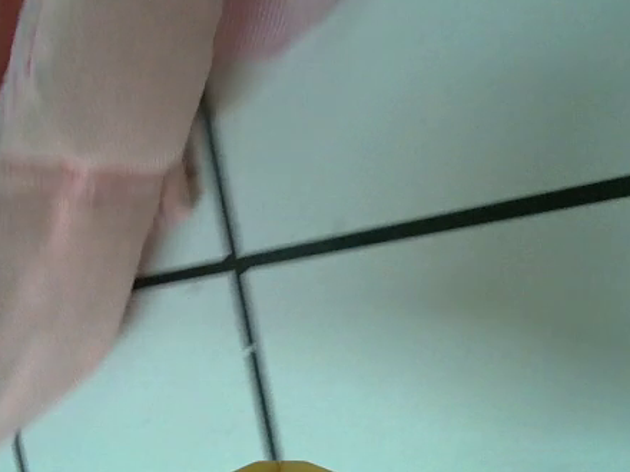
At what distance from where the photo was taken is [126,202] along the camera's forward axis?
13.3 centimetres

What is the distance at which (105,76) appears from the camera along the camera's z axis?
0.111 meters

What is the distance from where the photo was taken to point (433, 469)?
12.6 cm

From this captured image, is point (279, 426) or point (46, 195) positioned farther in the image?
point (279, 426)

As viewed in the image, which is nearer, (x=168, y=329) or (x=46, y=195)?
(x=46, y=195)

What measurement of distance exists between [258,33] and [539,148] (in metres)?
0.068

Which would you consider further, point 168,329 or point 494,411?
point 168,329

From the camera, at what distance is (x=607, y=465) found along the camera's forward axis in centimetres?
11.2

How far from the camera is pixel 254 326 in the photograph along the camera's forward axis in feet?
0.465

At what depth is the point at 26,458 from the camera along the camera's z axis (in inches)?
7.01

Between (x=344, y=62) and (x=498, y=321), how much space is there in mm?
65

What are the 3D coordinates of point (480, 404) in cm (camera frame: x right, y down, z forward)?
(3.5, 3.6, 12.1)

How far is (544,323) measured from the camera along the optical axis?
0.381 ft

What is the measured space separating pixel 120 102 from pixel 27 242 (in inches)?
1.46

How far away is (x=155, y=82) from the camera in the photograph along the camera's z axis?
120 mm

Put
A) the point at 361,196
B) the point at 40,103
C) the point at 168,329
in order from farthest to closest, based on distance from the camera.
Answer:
the point at 168,329, the point at 361,196, the point at 40,103

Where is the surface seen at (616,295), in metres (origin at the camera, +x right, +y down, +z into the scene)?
(0.057, 0.011, 0.111)

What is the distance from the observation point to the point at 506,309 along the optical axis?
0.119 metres

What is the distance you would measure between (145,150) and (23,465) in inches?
4.97

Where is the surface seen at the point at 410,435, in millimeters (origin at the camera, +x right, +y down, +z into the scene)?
(22, 46, 128)

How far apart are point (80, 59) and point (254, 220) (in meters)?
0.054

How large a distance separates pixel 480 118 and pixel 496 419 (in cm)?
6.3

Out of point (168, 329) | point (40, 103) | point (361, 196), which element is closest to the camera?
point (40, 103)
